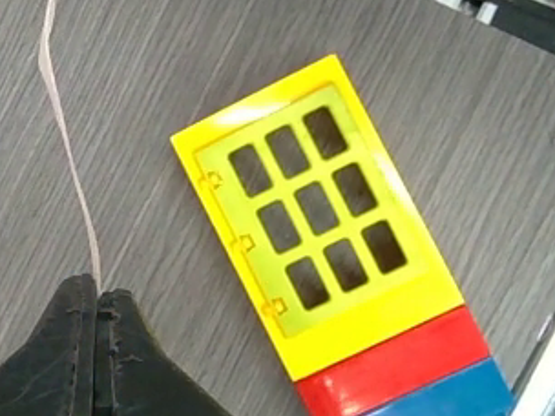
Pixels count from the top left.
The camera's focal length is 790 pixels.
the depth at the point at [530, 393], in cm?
31.8 centimeters
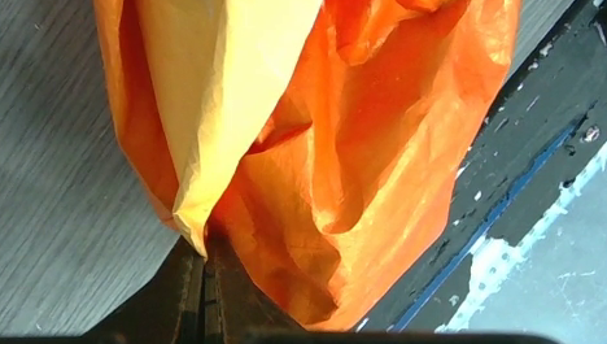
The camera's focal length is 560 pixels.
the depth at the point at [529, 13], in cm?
24.5 centimeters
